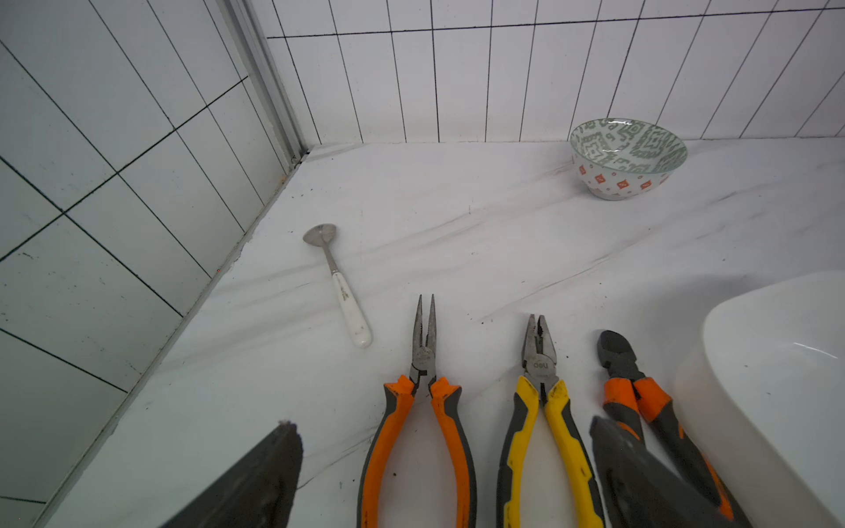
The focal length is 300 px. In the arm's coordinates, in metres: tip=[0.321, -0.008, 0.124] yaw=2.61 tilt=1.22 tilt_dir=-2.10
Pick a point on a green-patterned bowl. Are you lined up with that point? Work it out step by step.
Green-patterned bowl: pixel (629, 152)
Spot straight below the gripper: (442, 492)
Gap right in the picture ≈ 0.240 m
Gap up in the picture ≈ 0.321 m
Picture right, in the arm's axes = (cos(yaw), sin(yaw)) = (cos(2.61), sin(2.61)) = (-0.862, 0.507)
Picture up, in the arm's axes = (-sin(yaw), cos(yaw)) = (-0.507, -0.862)
Move = gap right × picture right + gap up × picture up = 0.240 × (-0.862, 0.507) + 0.321 × (-0.507, -0.862) = (-0.370, -0.155) m
New position = tip + move = (0.321, -0.008) + (-0.370, -0.155) = (-0.049, -0.163) m
Distance to move = √((-0.370)² + (-0.155)²) = 0.401 m
Lined up (within 0.02 m)? 0.401 ≥ 0.02, so no
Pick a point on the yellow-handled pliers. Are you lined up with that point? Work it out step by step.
Yellow-handled pliers: pixel (541, 389)
Spot straight below the gripper: (442, 492)
Gap right in the picture ≈ 0.071 m
Gap up in the picture ≈ 0.055 m
Picture right, in the arm's axes = (cos(yaw), sin(yaw)) = (cos(2.61), sin(2.61)) = (-0.862, 0.507)
Picture up, in the arm's axes = (-sin(yaw), cos(yaw)) = (-0.507, -0.862)
Move = gap right × picture right + gap up × picture up = 0.071 × (-0.862, 0.507) + 0.055 × (-0.507, -0.862) = (-0.089, -0.011) m
New position = tip + move = (0.321, -0.008) + (-0.089, -0.011) = (0.232, -0.019) m
Distance to move = √((-0.089)² + (-0.011)²) = 0.090 m
Lined up (within 0.02 m)? 0.090 ≥ 0.02, so no
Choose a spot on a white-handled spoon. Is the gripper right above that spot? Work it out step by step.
White-handled spoon: pixel (318, 237)
Spot straight below the gripper: (442, 492)
Gap right in the picture ≈ -0.136 m
Gap up in the picture ≈ 0.222 m
Picture right, in the arm's axes = (cos(yaw), sin(yaw)) = (cos(2.61), sin(2.61)) = (-0.862, 0.507)
Picture up, in the arm's axes = (-sin(yaw), cos(yaw)) = (-0.507, -0.862)
Move = gap right × picture right + gap up × picture up = -0.136 × (-0.862, 0.507) + 0.222 × (-0.507, -0.862) = (0.005, -0.260) m
New position = tip + move = (0.321, -0.008) + (0.005, -0.260) = (0.326, -0.268) m
Distance to move = √(0.005² + (-0.260)²) = 0.260 m
Lined up (within 0.02 m)? 0.260 ≥ 0.02, so no
